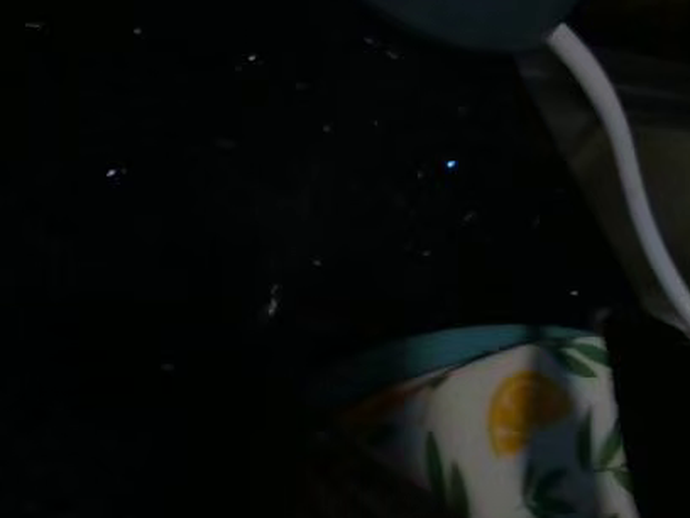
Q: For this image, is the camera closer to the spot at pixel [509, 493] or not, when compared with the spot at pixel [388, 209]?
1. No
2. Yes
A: 2
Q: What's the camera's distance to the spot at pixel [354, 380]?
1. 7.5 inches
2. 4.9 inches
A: 2
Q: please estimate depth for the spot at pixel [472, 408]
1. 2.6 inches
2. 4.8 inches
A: 2
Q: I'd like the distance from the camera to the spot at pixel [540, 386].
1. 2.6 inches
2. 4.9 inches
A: 2
